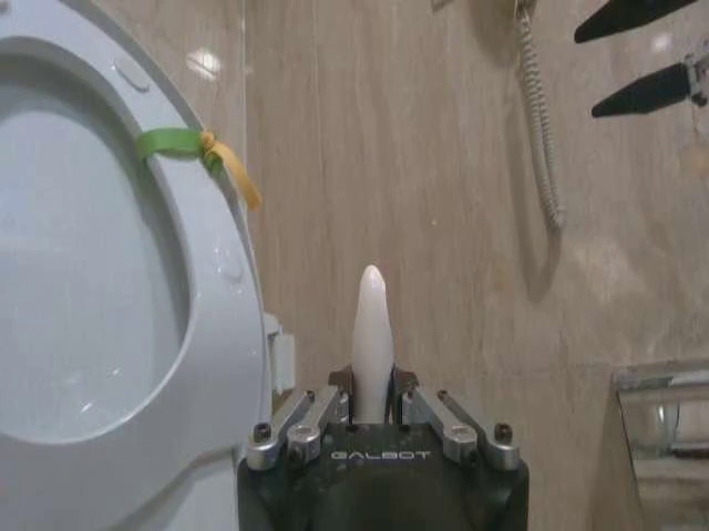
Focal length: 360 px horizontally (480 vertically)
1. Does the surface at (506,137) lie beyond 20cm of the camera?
yes
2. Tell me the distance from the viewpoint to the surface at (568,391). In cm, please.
51.2
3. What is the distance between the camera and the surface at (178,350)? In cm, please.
38.2
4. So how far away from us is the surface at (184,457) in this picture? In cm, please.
35.4
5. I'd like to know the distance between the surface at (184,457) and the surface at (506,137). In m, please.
0.567
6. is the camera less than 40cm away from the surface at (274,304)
no
